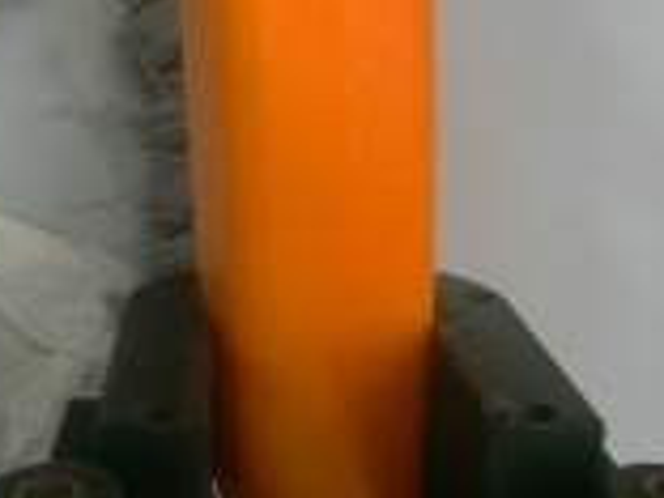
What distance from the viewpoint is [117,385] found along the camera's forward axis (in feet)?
0.261

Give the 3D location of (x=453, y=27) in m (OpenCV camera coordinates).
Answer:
(0.021, -0.040, 0.172)

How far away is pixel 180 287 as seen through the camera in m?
0.107

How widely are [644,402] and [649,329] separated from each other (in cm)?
1.3

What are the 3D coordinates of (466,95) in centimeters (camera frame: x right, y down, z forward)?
(2.3, -2.7, 17.2)

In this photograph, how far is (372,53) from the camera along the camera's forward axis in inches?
3.38

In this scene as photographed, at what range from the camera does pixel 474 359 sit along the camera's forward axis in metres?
0.085

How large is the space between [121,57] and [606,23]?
90mm

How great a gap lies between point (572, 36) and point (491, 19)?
16 mm

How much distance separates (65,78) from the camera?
0.501 ft

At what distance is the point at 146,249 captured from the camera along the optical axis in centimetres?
15.4

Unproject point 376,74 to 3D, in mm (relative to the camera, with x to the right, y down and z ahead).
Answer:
(4, -16, 86)

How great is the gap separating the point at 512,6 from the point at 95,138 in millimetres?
80

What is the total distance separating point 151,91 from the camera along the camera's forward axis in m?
0.153

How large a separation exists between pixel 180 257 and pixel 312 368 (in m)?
0.071

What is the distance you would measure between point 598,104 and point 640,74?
0.034 feet

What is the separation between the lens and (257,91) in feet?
0.277

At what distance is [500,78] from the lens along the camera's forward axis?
0.174 metres
